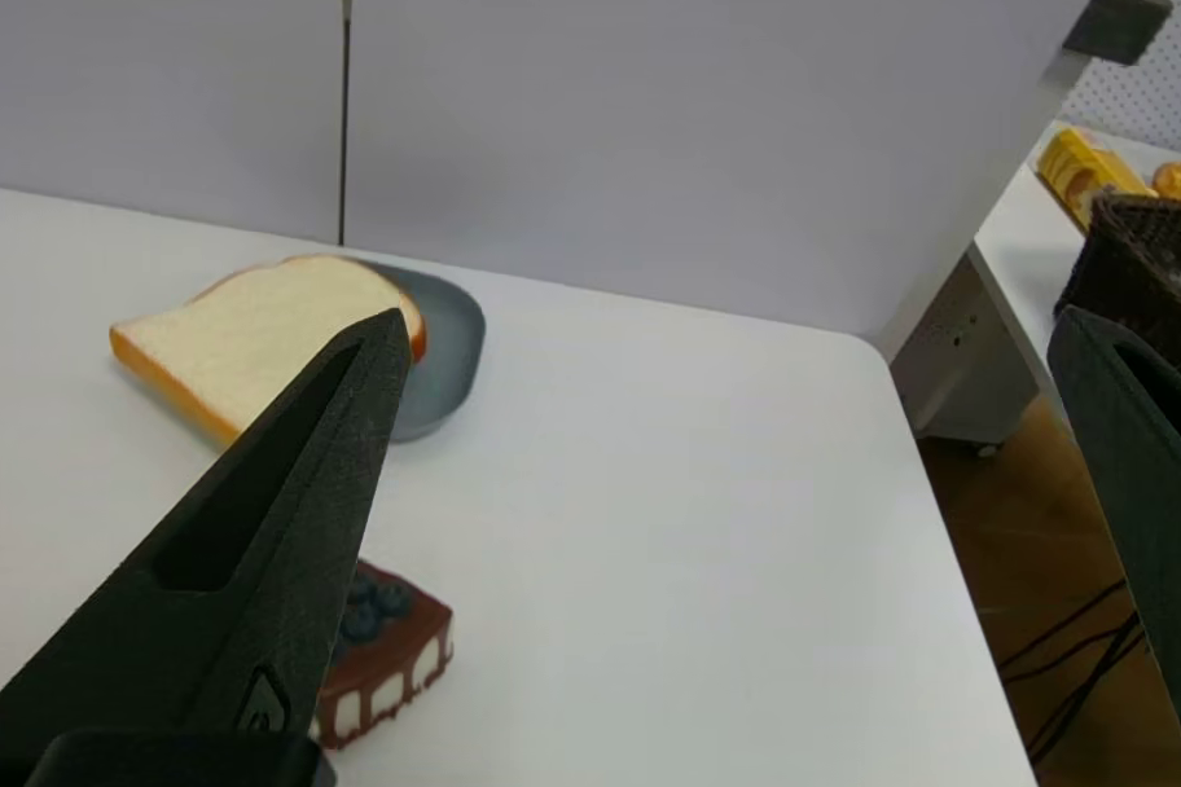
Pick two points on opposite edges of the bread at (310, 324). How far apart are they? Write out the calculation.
Actual span ≈ 13.7 cm
Edge pixels: (156, 390), (397, 287)
Span in pixels = √((397 - 156)² + (390 - 287)²) = 262 px
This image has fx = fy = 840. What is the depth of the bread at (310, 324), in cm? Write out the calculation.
Depth = focal length · actual span / span in pixels = 840 · 13.7 / 262 = 43.9 cm
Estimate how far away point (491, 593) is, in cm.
42.3
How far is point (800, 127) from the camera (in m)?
0.526
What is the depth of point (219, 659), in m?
0.066
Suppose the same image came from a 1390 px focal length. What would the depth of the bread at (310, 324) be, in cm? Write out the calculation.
Depth = focal length · actual span / span in pixels = 1390 · 13.7 / 262 = 72.7 cm
